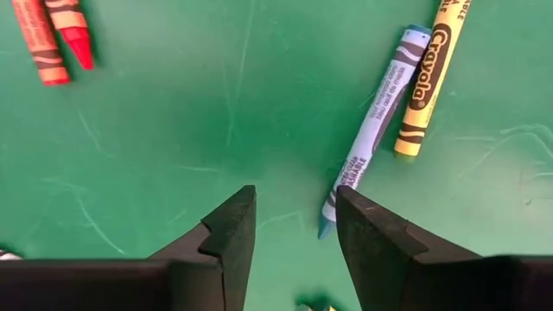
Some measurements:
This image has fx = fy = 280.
Prompt: gripper-frame offset to the orange-red crayon near (31, 24)?
A) 9.8 centimetres to the left, 6.4 centimetres down and 1.4 centimetres forward
B) 9.8 centimetres to the right, 6.4 centimetres up and 1.4 centimetres forward
C) 9.8 centimetres to the left, 6.4 centimetres up and 1.4 centimetres forward
D) 9.8 centimetres to the right, 6.4 centimetres down and 1.4 centimetres forward
Response: C)

